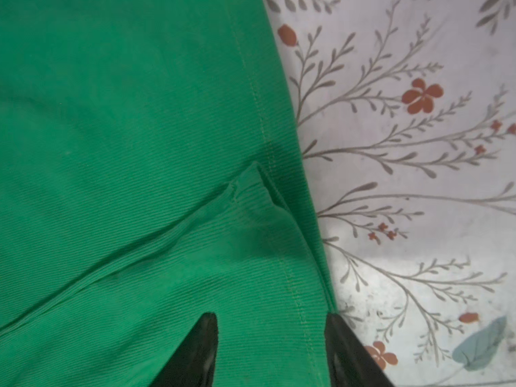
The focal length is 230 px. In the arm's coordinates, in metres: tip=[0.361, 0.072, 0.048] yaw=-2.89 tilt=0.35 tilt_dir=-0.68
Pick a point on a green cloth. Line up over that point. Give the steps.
Green cloth: pixel (116, 104)
Going straight down, the gripper lands at: (282, 281)
Gap right in the image ≈ -0.083 m
Gap up in the image ≈ 0.088 m
Image right, in the arm's axes = (cos(yaw), sin(yaw)) = (cos(-2.89), sin(-2.89)) = (-0.969, -0.249)
Image up, in the arm's axes = (-sin(yaw), cos(yaw)) = (0.249, -0.969)
Move = gap right · image right + gap up · image up = -0.083 · (-0.969, -0.249) + 0.088 · (0.249, -0.969) = (0.102, -0.065) m
Target = tip + move = (0.361, 0.072) + (0.102, -0.065) = (0.463, 0.007) m
Distance to move = √(0.102² + (-0.065)²) = 0.121 m
Lined up before moving (within 0.02 m)? 0.121 ≥ 0.02, so no
